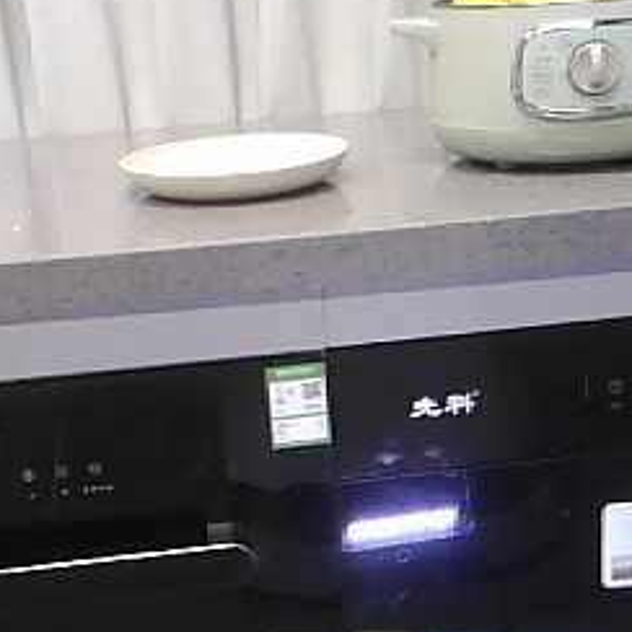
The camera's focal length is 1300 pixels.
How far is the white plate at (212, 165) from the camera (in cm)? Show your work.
Physical span ~ 18.8 cm
Opposite edges: (120, 165), (338, 165)
Apparent span = 338 - 120 = 218 px
Depth = focal length * physical span / apparent span = 1300 * 18.8 / 218 = 112.1 cm
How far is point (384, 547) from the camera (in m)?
1.017
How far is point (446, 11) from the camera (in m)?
1.063
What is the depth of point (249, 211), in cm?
99.7
